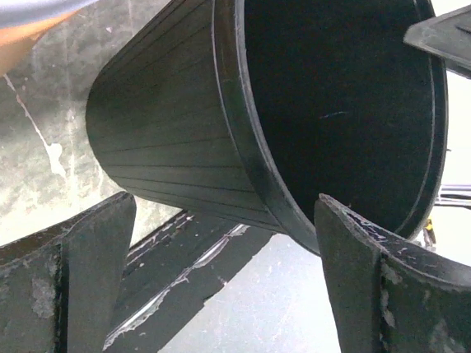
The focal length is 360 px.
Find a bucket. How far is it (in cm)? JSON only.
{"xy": [268, 101], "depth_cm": 37.7}
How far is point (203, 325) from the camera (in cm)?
44.3
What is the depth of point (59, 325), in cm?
8.7
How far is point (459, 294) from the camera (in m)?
0.051
